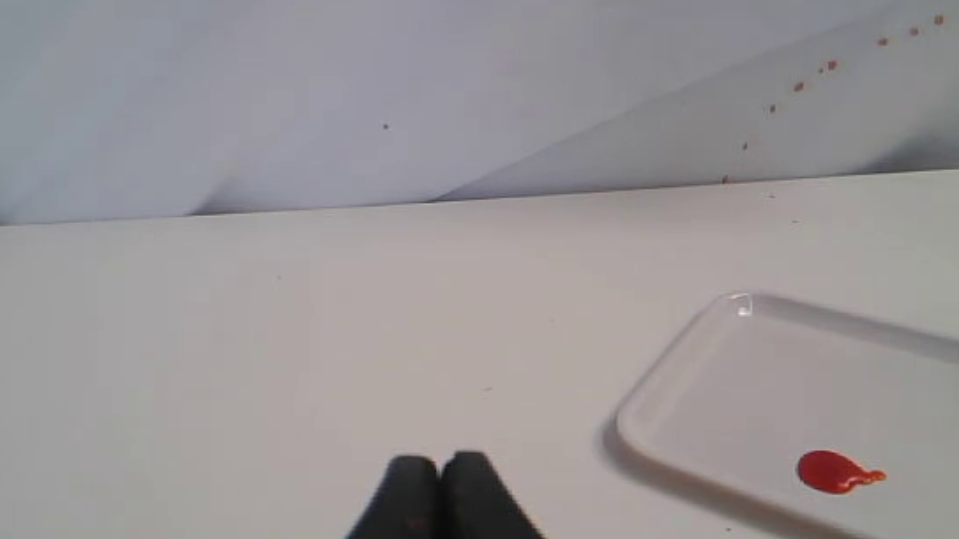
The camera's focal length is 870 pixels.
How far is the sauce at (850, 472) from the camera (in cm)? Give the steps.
Real size: about 3.9 cm
Edges: (797, 472), (883, 472)
Apparent size = 883 - 797 = 86 px
Distance = focal length * real size / apparent size = 870 * 3.9 / 86 = 39.5 cm
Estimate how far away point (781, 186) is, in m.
0.719
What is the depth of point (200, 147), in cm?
67.0
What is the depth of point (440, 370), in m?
0.496
